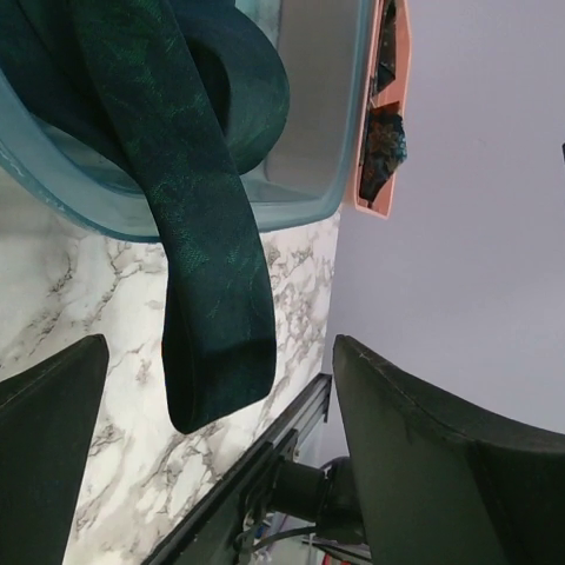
[INFO] the fabric located at column 386, row 152 side-to-side offset: Right by 162 mm.
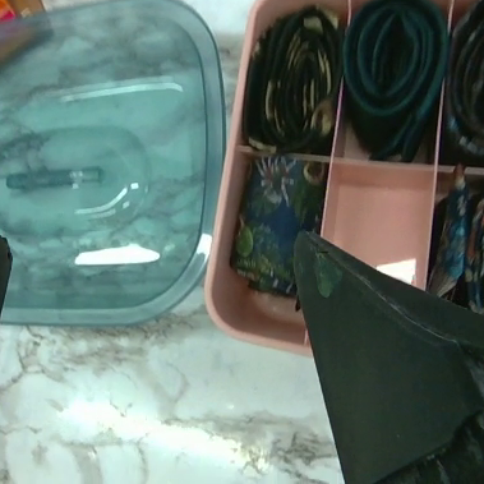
[INFO] the pink divided plastic tray located at column 379, row 203 side-to-side offset: Right by 156 mm.
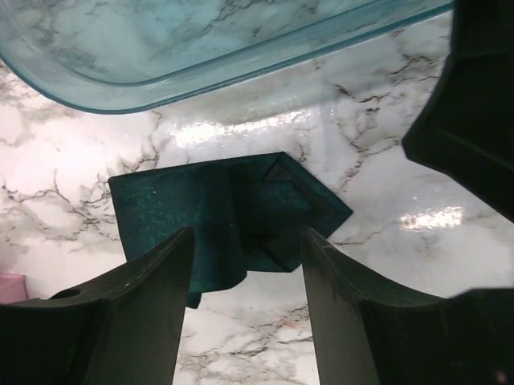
[INFO] the translucent blue plastic tub located at column 106, row 56 side-to-side offset: Left by 100 mm.
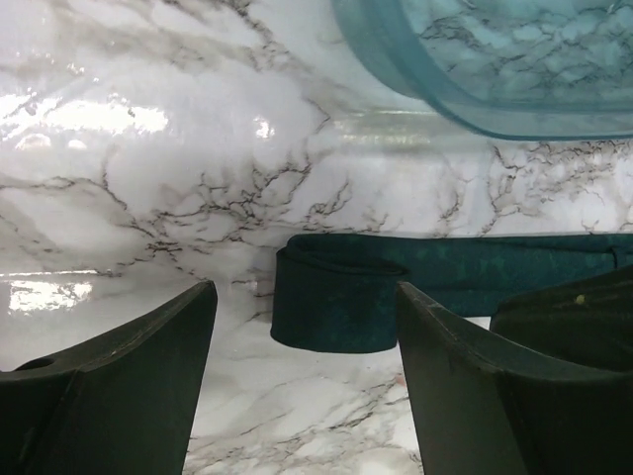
[INFO] the fabric located at column 337, row 279 side-to-side offset: Right by 15 mm.
